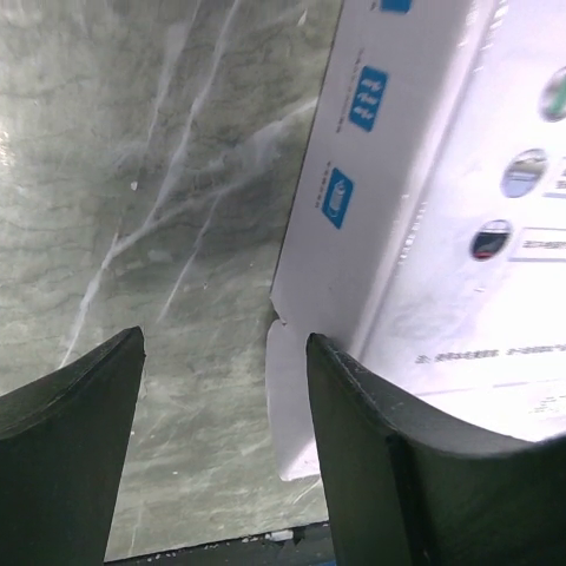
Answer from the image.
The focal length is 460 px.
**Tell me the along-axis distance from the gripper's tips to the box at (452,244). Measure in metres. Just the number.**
0.010

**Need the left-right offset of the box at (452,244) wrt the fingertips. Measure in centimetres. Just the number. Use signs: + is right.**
6.4

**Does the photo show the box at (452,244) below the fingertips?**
no

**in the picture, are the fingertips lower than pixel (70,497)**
no

